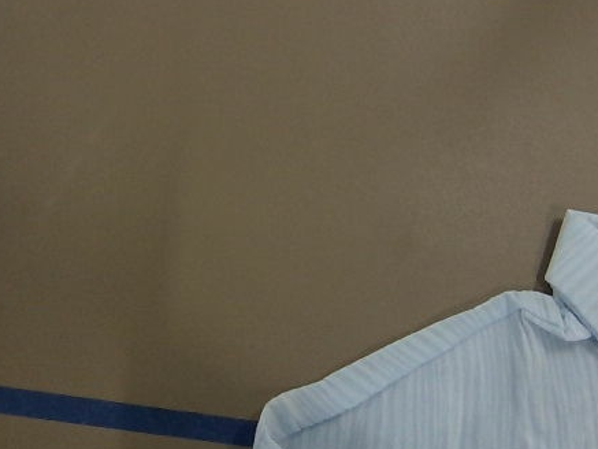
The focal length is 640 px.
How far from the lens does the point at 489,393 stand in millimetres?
275

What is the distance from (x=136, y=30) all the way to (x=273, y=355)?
16.4cm

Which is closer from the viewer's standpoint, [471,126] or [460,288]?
[460,288]

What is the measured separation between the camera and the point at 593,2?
35.6 centimetres

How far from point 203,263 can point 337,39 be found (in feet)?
0.44

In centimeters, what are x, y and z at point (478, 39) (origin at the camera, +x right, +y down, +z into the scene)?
(9.3, -9.7, 33.3)

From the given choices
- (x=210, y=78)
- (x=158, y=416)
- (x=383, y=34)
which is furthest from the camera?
(x=383, y=34)

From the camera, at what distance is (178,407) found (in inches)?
9.96

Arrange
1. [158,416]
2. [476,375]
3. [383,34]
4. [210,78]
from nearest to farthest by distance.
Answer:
[158,416] → [476,375] → [210,78] → [383,34]

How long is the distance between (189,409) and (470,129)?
0.19 meters

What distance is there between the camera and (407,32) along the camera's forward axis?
0.33 meters

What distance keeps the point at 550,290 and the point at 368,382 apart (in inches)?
3.90

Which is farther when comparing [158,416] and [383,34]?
[383,34]

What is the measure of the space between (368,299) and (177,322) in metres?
0.08

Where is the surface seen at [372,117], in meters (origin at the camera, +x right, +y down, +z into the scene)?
(0.036, -0.052, 0.308)

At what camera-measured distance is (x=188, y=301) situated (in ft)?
0.87

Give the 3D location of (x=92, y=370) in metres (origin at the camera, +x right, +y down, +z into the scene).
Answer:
(-0.082, 0.058, 0.251)

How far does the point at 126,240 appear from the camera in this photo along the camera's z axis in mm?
268

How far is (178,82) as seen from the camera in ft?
0.96

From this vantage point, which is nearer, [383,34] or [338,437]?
[338,437]

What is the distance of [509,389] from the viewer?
27.7 cm

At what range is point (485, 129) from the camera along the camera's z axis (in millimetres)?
318

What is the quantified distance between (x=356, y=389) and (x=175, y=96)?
0.15 meters
